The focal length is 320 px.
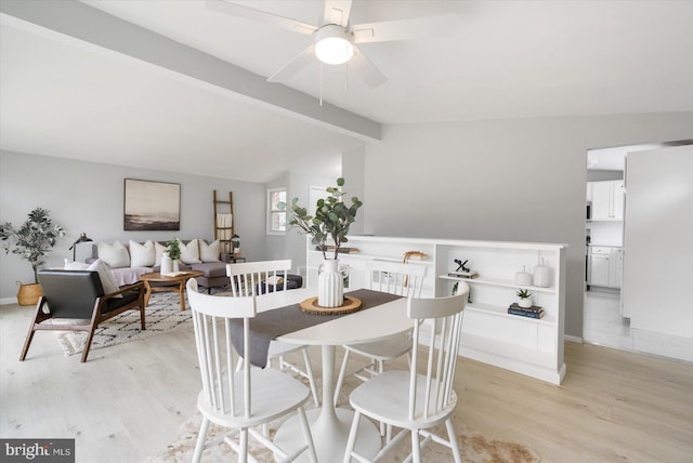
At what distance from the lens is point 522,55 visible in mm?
2371

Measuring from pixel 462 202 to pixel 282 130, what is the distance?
3004 millimetres

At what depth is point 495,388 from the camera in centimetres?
247

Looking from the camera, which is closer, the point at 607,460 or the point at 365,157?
the point at 607,460

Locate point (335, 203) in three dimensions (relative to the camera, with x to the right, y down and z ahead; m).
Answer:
(-0.06, -0.15, 1.75)

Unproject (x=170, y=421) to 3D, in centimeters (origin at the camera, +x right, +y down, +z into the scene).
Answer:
(-110, 119, 198)

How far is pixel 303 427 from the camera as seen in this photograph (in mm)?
1415

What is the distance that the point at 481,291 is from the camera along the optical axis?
327cm

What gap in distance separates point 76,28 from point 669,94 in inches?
179

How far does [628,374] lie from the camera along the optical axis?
2.70 m

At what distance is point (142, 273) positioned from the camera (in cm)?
507

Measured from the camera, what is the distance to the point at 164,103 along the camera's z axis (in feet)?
12.8

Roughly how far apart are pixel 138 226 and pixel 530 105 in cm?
635

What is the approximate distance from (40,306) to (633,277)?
6137 millimetres

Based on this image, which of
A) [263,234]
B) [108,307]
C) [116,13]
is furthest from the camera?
[263,234]

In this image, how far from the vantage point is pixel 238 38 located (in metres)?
2.46

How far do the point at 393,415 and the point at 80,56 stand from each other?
3966mm

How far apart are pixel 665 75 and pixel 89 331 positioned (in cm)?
516

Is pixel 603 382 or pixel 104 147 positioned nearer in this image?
pixel 603 382

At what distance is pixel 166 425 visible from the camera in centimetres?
194

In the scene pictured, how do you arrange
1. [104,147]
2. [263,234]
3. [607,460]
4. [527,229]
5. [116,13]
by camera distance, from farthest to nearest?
[263,234], [104,147], [527,229], [116,13], [607,460]

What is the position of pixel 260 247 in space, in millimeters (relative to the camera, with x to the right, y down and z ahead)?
(-2106, 384, 7770)

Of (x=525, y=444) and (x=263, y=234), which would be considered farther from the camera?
(x=263, y=234)
